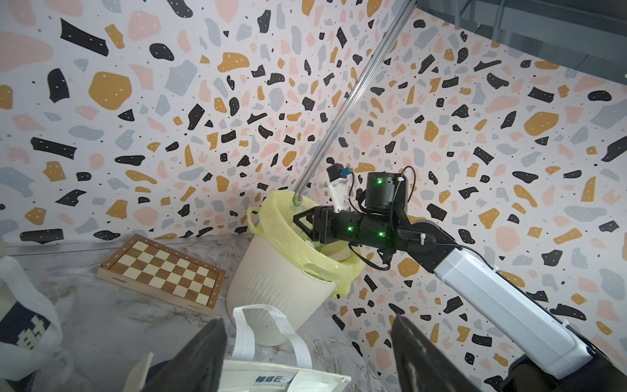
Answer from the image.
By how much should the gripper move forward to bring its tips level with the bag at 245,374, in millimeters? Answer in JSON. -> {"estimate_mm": 61}
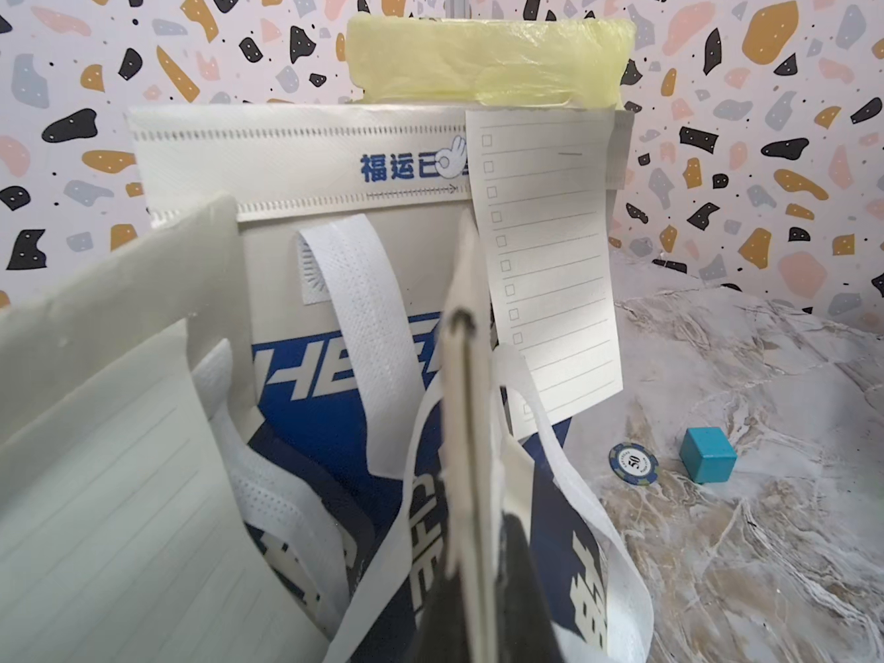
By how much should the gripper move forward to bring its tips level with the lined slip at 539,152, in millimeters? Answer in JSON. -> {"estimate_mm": 133}
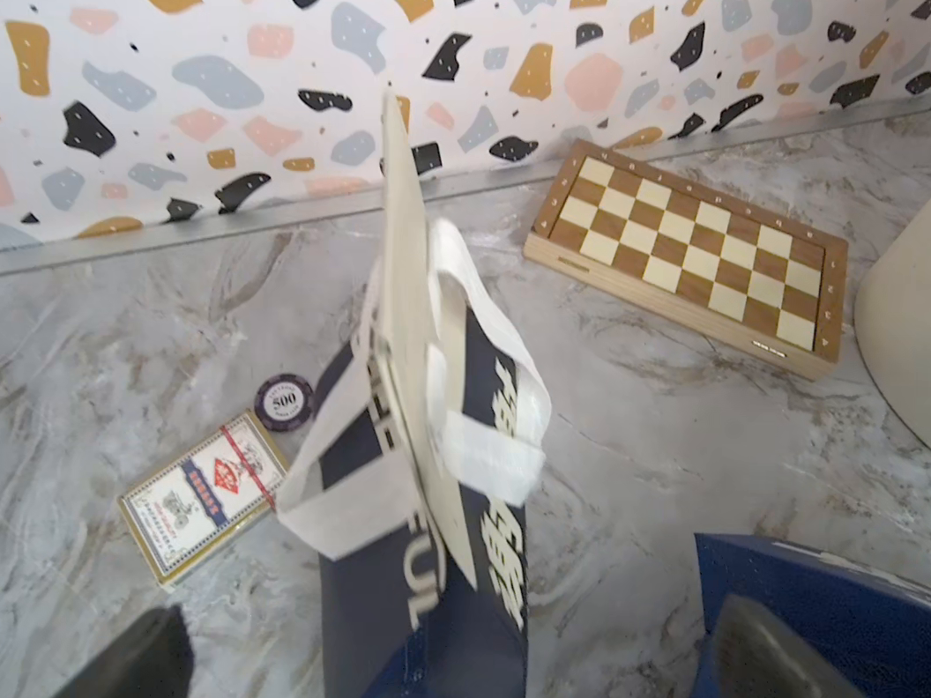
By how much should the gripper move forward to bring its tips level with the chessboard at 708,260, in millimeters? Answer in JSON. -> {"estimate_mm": 355}
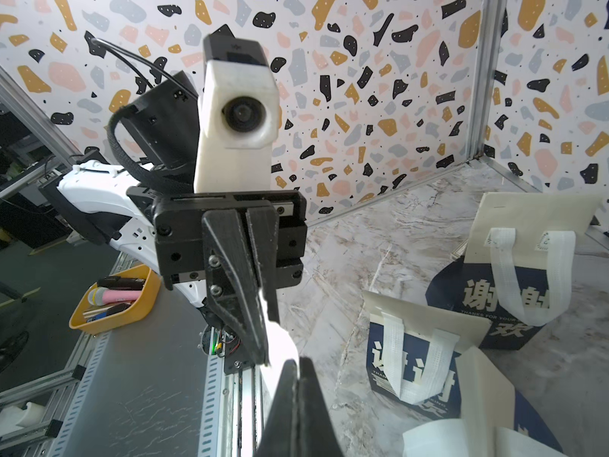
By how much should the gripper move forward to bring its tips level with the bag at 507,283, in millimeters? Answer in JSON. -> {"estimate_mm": 213}
